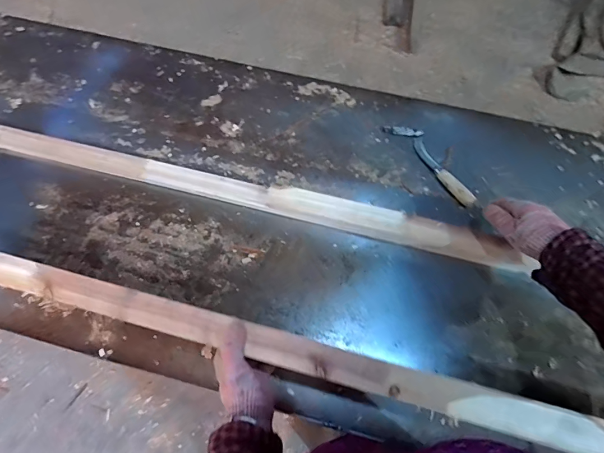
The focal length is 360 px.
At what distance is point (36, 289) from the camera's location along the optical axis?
51.1cm

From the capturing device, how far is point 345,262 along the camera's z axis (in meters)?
0.67

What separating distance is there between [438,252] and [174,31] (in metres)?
1.97

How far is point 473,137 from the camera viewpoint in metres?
0.76

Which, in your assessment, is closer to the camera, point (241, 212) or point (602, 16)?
point (241, 212)

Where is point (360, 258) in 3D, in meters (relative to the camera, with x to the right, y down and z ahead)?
(0.106, 0.058, 0.672)

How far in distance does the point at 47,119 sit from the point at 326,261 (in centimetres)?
67.7

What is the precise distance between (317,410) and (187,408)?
0.88m

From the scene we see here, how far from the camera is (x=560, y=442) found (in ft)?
1.47

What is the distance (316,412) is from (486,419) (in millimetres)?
238

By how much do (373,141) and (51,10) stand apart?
207.2 cm

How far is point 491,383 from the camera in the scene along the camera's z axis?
59.4cm

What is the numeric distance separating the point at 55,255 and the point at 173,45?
174.9cm

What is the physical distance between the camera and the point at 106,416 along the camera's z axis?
122.4 cm

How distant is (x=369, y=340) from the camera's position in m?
0.61

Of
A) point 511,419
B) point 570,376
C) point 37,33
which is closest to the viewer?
point 511,419

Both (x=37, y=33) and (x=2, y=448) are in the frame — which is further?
(x=2, y=448)

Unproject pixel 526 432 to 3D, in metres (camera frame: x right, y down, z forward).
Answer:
(0.278, 0.255, 0.458)

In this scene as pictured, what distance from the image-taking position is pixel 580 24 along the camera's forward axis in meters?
1.80

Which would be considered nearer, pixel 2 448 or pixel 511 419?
pixel 511 419

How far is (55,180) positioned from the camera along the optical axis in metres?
0.72

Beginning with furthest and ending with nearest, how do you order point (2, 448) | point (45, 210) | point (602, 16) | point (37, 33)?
point (602, 16) > point (2, 448) > point (37, 33) > point (45, 210)

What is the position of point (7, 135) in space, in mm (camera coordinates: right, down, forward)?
(-625, -193, 759)
